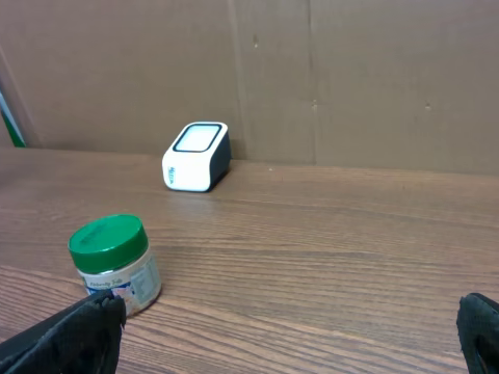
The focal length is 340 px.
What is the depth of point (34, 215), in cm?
53.4
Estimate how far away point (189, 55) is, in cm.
64.1
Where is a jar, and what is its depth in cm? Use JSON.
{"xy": [109, 250], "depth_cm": 29.8}
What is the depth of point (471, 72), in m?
0.511
